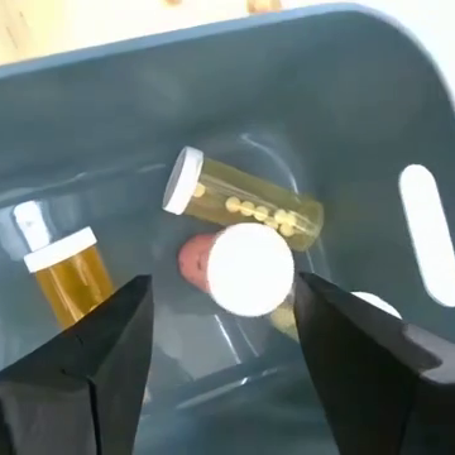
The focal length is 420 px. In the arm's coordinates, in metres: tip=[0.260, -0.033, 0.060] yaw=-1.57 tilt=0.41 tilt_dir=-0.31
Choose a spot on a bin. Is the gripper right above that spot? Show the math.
Bin: at (386, 76)
Spot straight below the gripper: (226, 290)
Offset right in the image ≈ 0.047 m
Offset up in the image ≈ 0.062 m
Image right, in the arm's axes = (cos(yaw), sin(yaw)) = (cos(-1.57), sin(-1.57)) = (0.001, -1.000)
Image up, in the arm's axes = (-sin(yaw), cos(yaw)) = (1.000, 0.001)
Move = offset right · image right + offset up · image up = 0.047 · (0.001, -1.000) + 0.062 · (1.000, 0.001) = (0.062, -0.047) m
Goal = tip + move = (0.260, -0.033) + (0.062, -0.047) = (0.322, -0.080) m
Distance to move = √(0.062² + (-0.047)²) = 0.078 m
Lined up (within 0.02 m)? 0.078 ≥ 0.02, so no
